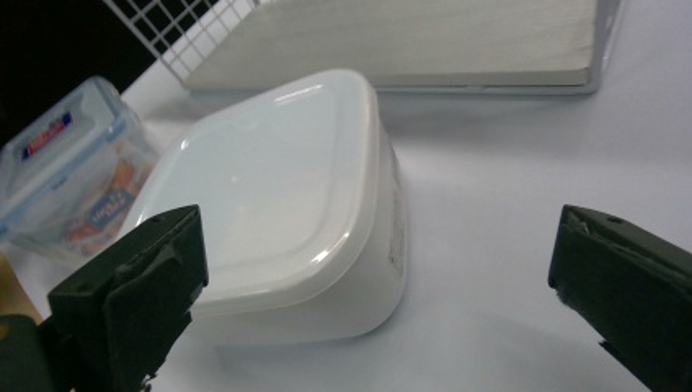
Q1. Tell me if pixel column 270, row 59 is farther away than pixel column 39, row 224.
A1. Yes.

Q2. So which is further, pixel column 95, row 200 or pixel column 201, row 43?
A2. pixel column 201, row 43

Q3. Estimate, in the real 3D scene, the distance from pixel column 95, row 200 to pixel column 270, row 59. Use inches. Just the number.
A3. 7.4

